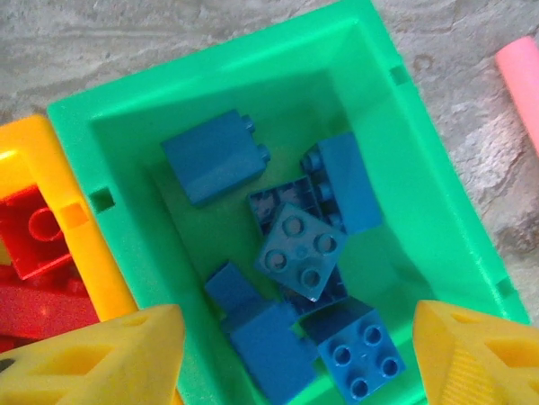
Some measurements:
Identify whether the green bin at pixel (216, 72) is left or right of the gripper in the image. Answer: Left.
How far does the green bin at pixel (216, 72) lie from the point of view of this shot? Roughly is fine. Answer: 120 millimeters.
